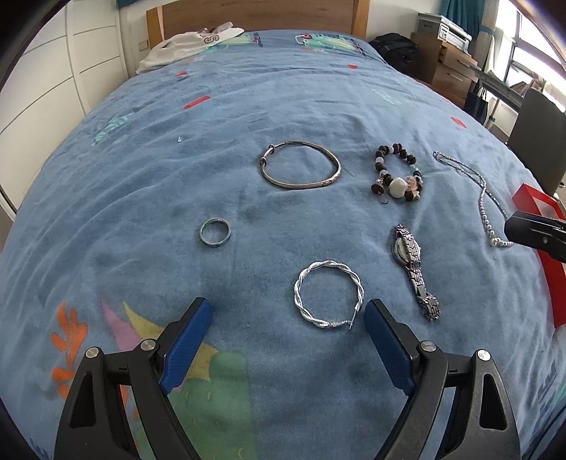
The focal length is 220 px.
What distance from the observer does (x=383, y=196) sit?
15.9 centimetres

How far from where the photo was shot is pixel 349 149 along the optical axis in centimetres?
19.1

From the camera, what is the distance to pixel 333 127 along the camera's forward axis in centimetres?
21.2

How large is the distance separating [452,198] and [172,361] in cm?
24.0

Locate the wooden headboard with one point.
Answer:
(258, 14)

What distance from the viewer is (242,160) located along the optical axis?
0.574 feet

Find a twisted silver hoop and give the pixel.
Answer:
(328, 298)

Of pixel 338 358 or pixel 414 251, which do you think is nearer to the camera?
pixel 338 358

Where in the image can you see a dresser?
(445, 67)

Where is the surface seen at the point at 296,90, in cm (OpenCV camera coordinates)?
(1.4, -24.2, 28.9)

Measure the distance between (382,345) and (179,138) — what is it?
0.255 metres

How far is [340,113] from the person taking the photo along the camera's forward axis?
0.776ft

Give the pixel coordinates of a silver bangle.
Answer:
(300, 165)

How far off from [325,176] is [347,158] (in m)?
0.036

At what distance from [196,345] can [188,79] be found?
548 millimetres

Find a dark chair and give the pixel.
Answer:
(537,141)

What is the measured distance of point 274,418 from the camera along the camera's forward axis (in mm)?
80

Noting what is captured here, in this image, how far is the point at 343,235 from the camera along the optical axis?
0.454ft

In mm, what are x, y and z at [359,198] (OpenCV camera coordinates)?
(55, -32, 157)

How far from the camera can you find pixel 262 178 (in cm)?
16.4

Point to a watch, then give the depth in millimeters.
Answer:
(414, 269), 128 millimeters

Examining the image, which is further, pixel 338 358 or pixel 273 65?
pixel 273 65

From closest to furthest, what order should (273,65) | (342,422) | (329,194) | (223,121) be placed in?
(342,422)
(329,194)
(223,121)
(273,65)
